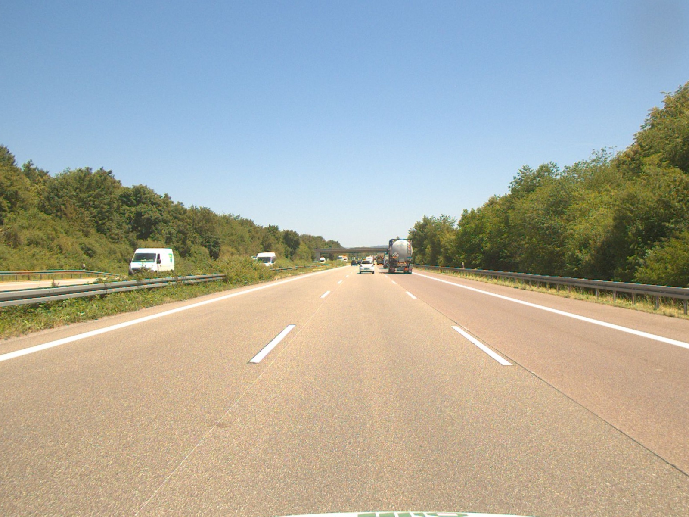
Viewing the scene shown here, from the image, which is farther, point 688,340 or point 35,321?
point 35,321

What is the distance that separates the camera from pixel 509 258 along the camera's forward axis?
2931 inches

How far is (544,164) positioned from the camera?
3036 inches

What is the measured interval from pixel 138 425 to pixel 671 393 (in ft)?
19.6

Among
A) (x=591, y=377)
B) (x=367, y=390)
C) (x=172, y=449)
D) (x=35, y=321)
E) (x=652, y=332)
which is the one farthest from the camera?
(x=35, y=321)

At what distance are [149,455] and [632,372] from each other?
6791mm

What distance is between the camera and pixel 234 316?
1874 cm

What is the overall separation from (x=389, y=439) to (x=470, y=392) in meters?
2.31

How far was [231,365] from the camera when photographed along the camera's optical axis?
10.1 metres

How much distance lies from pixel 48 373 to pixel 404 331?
25.1 ft

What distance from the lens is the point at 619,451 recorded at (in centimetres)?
550

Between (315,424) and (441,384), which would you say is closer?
(315,424)

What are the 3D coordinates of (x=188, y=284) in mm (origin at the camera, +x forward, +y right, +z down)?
(32159, -7118, 1163)

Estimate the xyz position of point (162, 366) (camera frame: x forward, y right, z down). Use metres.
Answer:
(10.11, -2.60, 1.48)

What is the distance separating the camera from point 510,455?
17.8 ft

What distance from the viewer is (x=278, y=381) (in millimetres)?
8832

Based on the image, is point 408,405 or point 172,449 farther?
point 408,405

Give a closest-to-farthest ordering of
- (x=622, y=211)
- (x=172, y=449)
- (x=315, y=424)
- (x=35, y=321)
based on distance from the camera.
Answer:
(x=172, y=449), (x=315, y=424), (x=35, y=321), (x=622, y=211)

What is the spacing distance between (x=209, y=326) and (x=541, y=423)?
1048cm

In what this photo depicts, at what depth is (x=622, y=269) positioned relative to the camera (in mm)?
35854

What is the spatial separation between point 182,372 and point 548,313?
43.2 ft

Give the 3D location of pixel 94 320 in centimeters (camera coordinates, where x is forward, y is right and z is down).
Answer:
(1804, -635, 150)

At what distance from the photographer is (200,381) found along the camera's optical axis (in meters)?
8.67
